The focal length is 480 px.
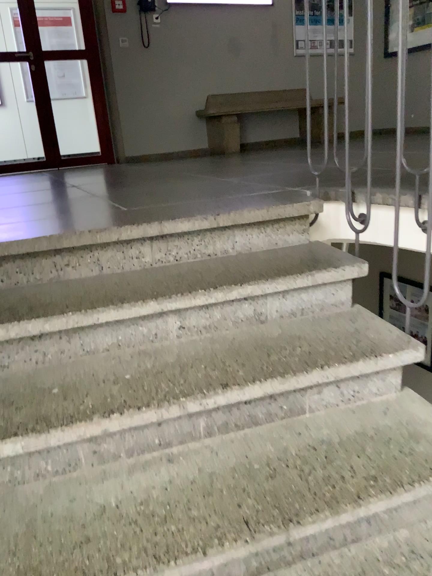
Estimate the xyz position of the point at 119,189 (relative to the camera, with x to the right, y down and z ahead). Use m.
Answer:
(-0.53, -0.51, 2.66)

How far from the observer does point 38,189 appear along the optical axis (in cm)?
302

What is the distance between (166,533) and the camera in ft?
3.28

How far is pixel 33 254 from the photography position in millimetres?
1598

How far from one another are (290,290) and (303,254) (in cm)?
22

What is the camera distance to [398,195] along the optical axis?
147cm

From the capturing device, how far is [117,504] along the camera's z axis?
1086mm

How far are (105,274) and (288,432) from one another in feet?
2.62

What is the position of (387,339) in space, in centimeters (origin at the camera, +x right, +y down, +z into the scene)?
(50, 17, 140)

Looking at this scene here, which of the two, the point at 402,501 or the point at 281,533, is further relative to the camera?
the point at 402,501

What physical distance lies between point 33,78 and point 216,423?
172 inches

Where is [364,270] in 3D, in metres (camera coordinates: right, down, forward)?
(0.50, -0.04, 1.61)

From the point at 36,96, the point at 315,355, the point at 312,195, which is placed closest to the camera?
the point at 315,355

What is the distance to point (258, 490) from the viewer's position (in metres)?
1.10

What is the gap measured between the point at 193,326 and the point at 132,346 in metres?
0.19

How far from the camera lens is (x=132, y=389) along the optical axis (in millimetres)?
1242

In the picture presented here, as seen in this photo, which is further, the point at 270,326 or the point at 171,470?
the point at 270,326

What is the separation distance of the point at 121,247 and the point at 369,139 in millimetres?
956

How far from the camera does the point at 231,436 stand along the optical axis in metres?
1.27

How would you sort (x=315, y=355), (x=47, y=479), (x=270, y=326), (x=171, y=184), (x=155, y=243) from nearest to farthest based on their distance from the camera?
(x=47, y=479) < (x=315, y=355) < (x=270, y=326) < (x=155, y=243) < (x=171, y=184)

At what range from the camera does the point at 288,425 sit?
1.31 meters

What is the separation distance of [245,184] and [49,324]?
1326 mm

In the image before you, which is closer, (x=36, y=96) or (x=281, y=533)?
(x=281, y=533)
